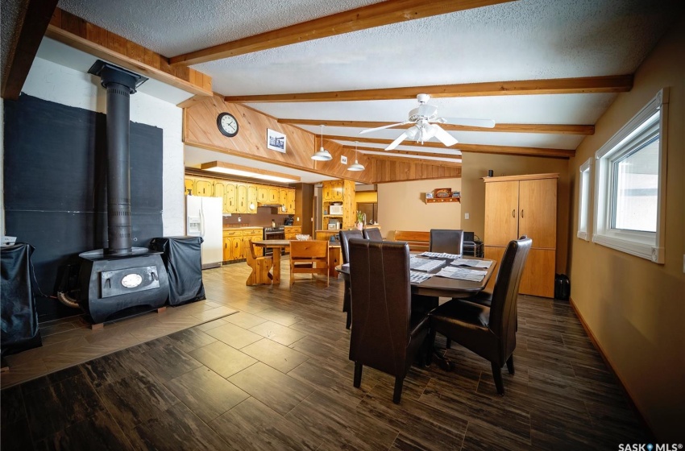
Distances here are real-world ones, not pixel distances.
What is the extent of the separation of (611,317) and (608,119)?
1887 mm

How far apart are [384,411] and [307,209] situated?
26.0 ft

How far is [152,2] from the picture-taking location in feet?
6.50

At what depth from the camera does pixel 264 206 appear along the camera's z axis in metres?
8.68

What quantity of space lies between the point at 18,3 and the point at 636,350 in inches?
168

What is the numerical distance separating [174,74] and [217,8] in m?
1.28

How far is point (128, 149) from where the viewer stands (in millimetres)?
2953

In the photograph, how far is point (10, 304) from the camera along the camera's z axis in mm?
2178

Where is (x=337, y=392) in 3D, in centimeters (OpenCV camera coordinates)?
(-4, 115, 181)

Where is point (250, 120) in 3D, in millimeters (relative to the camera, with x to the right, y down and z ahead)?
(-1548, -1764, 4410)

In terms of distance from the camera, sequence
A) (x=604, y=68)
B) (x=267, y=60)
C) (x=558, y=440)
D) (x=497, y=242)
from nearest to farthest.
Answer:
(x=558, y=440), (x=604, y=68), (x=267, y=60), (x=497, y=242)

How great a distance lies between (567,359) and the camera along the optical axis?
7.46 ft

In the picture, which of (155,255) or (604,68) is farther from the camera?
(155,255)

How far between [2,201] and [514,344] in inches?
187

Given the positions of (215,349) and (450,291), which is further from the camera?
(215,349)

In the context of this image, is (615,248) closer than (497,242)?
Yes

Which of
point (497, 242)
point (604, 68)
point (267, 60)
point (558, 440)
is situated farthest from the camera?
point (497, 242)

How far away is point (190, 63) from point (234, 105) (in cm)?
140

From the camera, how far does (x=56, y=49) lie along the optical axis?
2.46m

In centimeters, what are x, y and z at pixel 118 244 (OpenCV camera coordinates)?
(-245, 21, 287)

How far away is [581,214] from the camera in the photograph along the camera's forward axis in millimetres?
3645

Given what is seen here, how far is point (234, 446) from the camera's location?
4.53 ft

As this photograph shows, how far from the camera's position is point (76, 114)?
2930 millimetres
